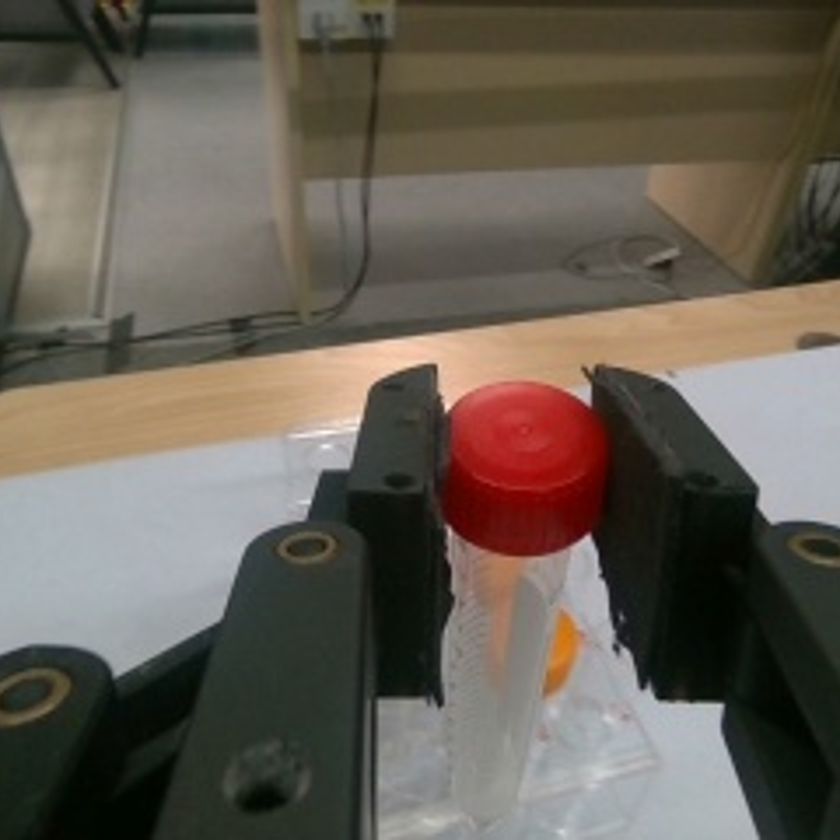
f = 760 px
How wide is the red cap from the gripper's point of view? (in m)
=> 0.02
How far away from the viewer does the red cap sit? (in m)
=> 0.10
